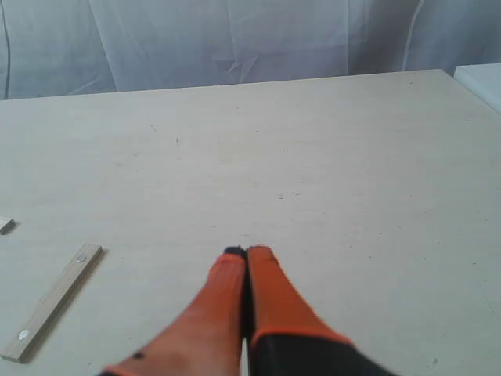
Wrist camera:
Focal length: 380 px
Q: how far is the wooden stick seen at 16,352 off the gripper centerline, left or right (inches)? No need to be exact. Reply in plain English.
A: Something like 7 inches left.
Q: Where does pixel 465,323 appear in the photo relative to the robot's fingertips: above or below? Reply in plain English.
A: Pixel 465,323 appears below the robot's fingertips in the photo.
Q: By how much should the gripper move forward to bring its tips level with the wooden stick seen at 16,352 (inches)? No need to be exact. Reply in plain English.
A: Roughly 5 inches.
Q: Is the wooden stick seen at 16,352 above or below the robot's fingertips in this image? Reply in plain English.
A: The wooden stick seen at 16,352 appears below the robot's fingertips in the image.
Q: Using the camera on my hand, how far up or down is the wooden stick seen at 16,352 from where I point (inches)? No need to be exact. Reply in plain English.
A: Target offset 6 inches down.
